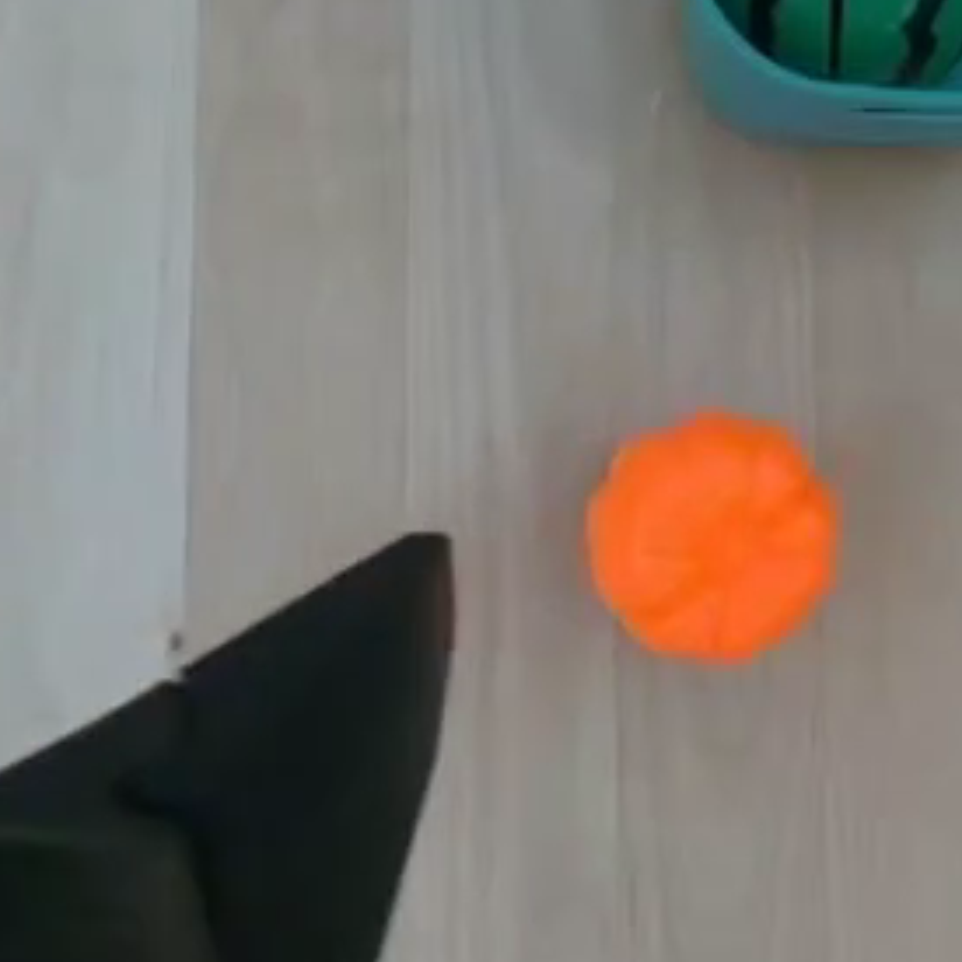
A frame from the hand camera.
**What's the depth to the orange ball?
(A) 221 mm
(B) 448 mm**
(A)

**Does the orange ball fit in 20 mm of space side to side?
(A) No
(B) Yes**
(A)

